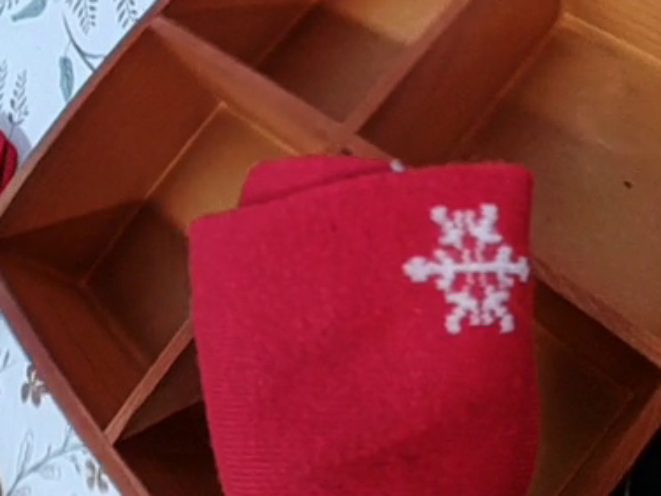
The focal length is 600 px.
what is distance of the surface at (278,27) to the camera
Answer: 19.4 cm
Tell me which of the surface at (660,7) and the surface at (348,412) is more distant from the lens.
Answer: The surface at (660,7)
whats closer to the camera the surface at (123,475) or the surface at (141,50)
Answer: The surface at (123,475)
